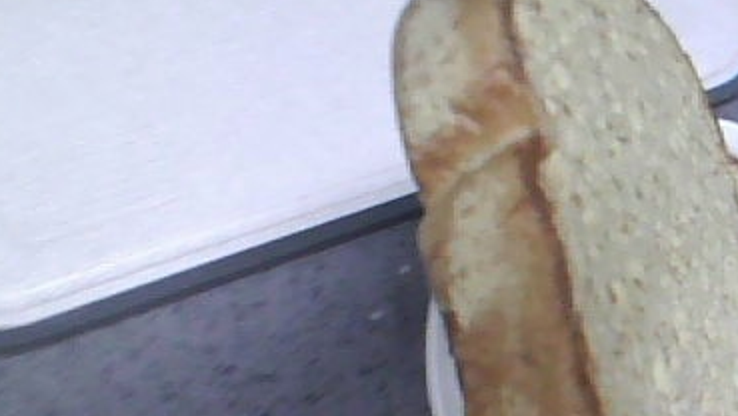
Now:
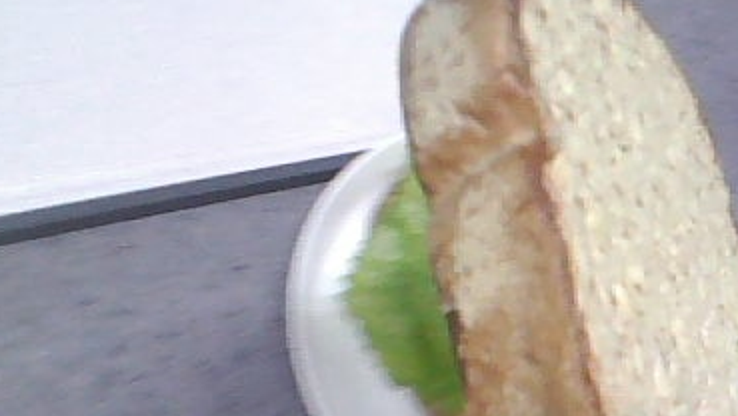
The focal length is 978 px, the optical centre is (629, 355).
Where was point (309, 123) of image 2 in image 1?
hidden
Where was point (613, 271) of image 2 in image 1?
moved
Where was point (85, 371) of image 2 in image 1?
out of view
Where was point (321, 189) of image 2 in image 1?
hidden
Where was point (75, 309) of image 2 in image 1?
[209, 386]
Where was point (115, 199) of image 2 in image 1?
[241, 257]
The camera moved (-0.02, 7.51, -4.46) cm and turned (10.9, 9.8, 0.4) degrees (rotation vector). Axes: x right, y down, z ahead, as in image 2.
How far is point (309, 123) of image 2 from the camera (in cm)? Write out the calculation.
Match in image 1: hidden, so can't triangulate
Depth ≈ 36.2 cm
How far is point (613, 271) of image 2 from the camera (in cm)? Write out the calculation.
Match in image 1: it moved, so can't triangulate
Depth ≈ 12.2 cm
